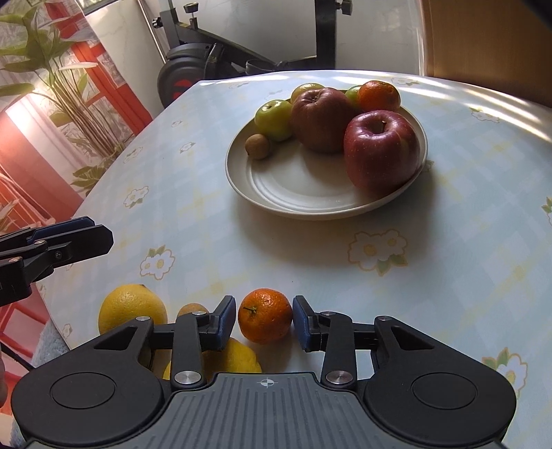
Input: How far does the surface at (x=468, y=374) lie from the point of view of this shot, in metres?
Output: 0.045 m
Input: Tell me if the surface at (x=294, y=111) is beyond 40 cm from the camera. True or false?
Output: false
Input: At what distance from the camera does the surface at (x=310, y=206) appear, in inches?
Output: 8.4 in
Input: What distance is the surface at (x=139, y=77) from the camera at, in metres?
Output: 0.965 m
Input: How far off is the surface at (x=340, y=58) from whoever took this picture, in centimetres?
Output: 84.5 cm
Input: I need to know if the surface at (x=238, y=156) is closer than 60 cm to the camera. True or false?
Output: true
